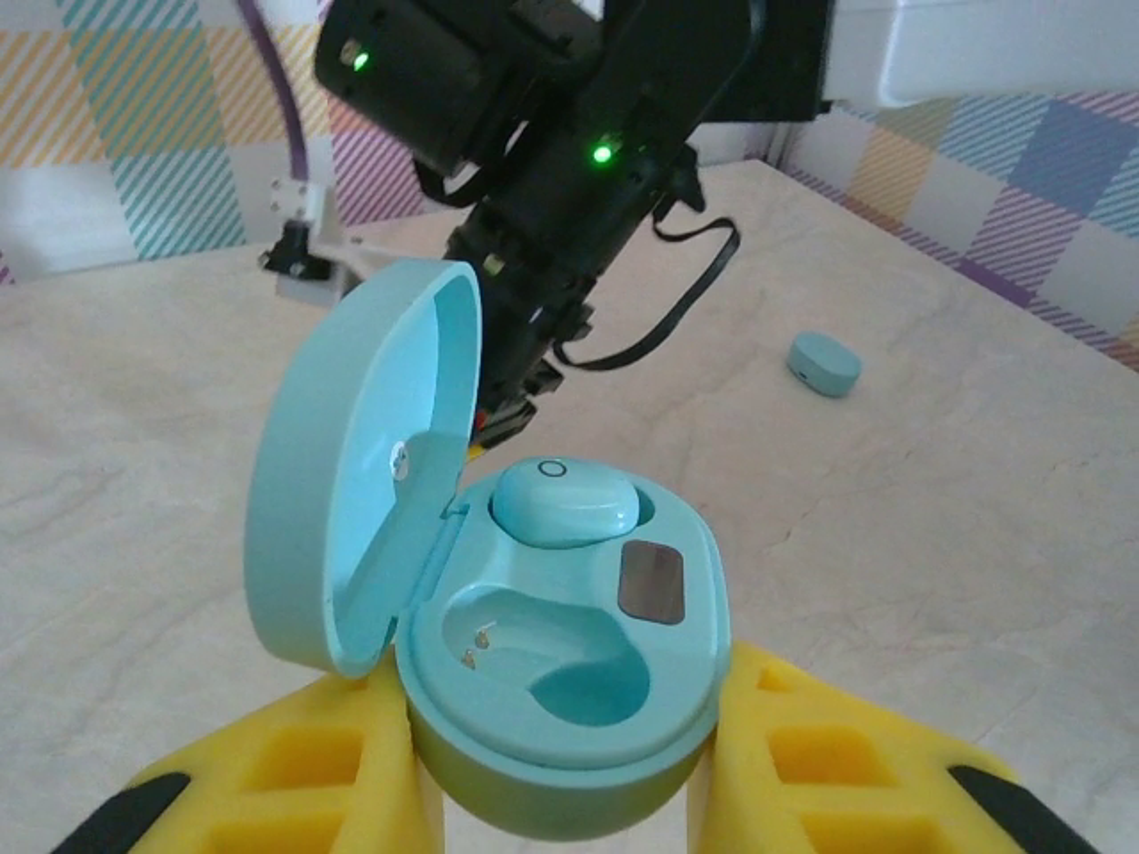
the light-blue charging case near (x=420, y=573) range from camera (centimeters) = 8.9
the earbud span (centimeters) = 2.1
